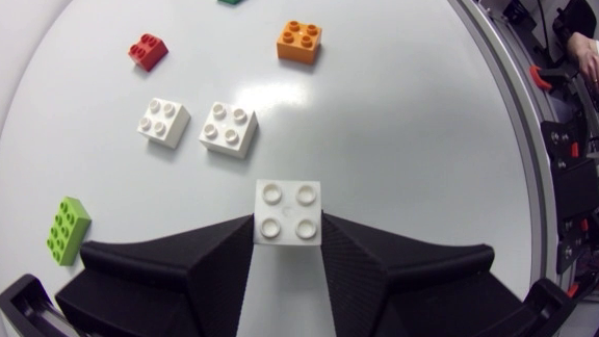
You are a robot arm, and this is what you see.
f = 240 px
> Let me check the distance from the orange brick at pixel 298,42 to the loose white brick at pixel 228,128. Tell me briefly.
Estimated: 9.3 centimetres.
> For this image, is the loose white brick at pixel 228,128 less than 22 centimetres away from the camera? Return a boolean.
true
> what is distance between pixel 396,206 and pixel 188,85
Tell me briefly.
I'd say 19.7 centimetres.
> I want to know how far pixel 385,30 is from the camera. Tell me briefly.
Its depth is about 20.6 centimetres.
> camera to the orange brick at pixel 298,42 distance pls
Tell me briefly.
17.4 centimetres.
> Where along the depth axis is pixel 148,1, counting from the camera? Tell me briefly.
Depth: 22.6 centimetres.
